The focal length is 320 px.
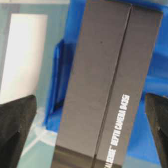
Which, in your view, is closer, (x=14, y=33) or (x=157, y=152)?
(x=157, y=152)

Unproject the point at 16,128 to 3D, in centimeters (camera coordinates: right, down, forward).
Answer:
(-2.9, 1.9, 14.0)

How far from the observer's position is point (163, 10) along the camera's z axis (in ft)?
0.88

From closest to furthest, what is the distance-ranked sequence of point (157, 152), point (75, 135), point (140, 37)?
point (157, 152) → point (140, 37) → point (75, 135)

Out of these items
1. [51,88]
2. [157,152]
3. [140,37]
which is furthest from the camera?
[51,88]

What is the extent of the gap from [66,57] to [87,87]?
7.1 centimetres

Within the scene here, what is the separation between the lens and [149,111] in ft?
0.51

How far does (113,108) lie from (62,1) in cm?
10.4

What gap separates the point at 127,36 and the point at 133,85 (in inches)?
1.29

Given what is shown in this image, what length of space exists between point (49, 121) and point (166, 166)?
0.617 ft

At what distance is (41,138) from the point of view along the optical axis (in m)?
0.32

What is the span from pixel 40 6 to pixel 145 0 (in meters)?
0.08

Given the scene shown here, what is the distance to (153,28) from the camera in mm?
205

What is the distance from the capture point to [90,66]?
220 mm

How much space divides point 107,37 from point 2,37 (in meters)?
0.07

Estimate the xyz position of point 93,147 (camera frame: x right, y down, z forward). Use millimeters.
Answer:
(7, 46, 232)

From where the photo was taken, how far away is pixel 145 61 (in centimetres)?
21.1

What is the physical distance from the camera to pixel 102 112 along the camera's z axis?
0.23 meters

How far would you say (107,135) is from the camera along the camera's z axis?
22.8 centimetres

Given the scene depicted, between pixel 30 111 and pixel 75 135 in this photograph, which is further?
pixel 75 135

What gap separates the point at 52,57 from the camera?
0.934 feet

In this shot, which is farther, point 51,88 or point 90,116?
point 51,88

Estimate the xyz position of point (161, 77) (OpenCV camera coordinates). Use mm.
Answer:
(71, -6, 295)
